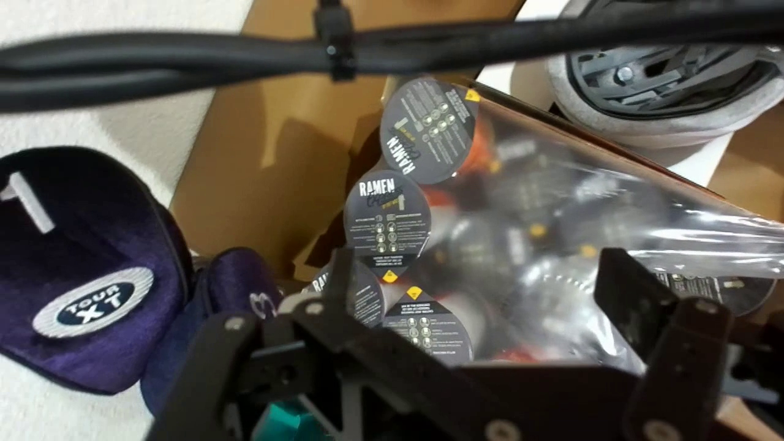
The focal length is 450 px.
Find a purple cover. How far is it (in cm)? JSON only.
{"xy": [96, 273], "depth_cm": 26.9}
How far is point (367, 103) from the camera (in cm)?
53.1
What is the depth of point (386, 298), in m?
0.444
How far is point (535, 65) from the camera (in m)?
0.552
